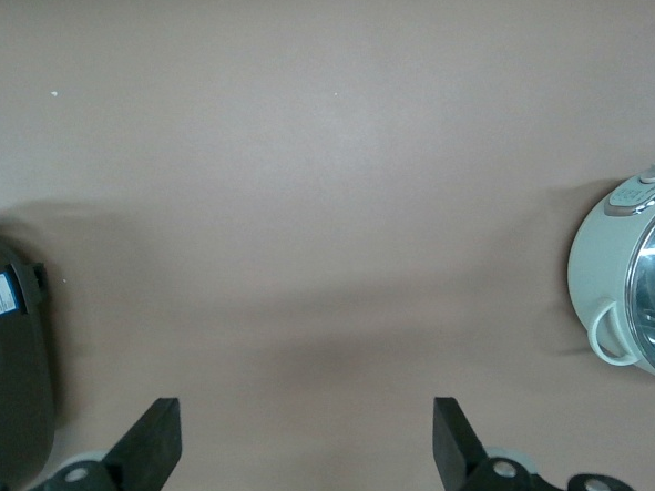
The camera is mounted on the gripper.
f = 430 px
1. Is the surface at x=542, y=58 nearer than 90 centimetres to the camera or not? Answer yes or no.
yes
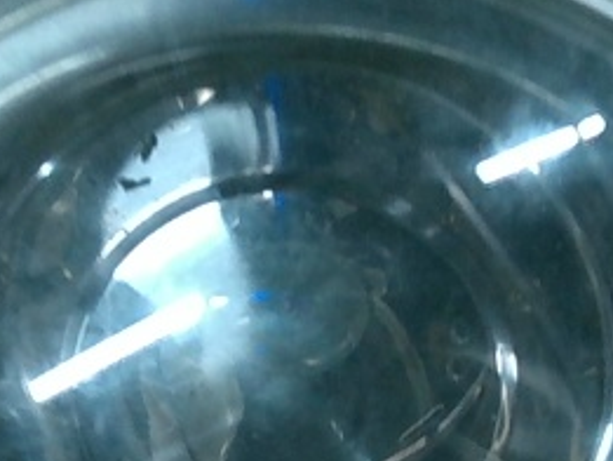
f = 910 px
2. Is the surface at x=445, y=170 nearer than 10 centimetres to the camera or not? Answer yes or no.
no
